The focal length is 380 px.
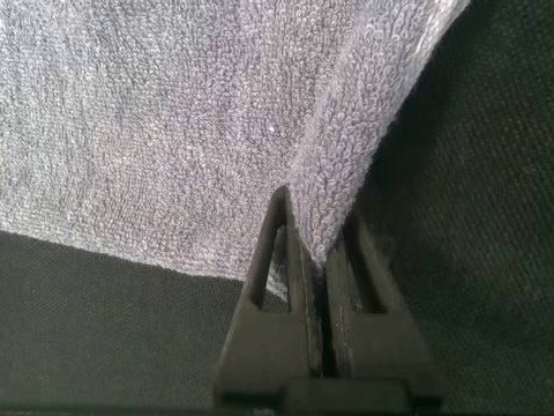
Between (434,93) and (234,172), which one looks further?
(234,172)

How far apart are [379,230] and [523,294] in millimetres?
51

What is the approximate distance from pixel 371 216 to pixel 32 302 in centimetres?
17.8

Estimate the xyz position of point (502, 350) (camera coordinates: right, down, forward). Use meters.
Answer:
(0.079, 0.050, 0.129)

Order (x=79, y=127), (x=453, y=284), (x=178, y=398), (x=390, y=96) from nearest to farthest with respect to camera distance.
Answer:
(x=390, y=96)
(x=453, y=284)
(x=79, y=127)
(x=178, y=398)

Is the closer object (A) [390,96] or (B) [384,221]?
(A) [390,96]

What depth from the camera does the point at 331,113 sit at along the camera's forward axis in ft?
0.373

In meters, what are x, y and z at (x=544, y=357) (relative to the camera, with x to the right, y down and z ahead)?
(0.091, 0.051, 0.125)

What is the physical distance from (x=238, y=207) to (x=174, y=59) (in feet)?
0.183

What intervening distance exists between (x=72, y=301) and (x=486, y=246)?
18.4 cm

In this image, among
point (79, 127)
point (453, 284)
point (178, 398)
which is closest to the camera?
point (453, 284)

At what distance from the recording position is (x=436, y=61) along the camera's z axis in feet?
0.368

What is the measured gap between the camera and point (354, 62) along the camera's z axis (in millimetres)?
110

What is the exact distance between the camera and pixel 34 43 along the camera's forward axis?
14.4 centimetres

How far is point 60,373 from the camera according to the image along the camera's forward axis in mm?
201

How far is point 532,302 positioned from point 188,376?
0.472 ft

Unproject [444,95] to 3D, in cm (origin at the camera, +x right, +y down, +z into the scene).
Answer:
(5.1, -3.4, 11.4)

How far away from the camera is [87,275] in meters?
0.177

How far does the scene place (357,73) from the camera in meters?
0.109

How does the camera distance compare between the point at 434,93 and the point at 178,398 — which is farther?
the point at 178,398

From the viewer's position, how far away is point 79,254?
17.5 cm

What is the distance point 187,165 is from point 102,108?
0.041m

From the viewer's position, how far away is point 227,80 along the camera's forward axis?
12.6 cm
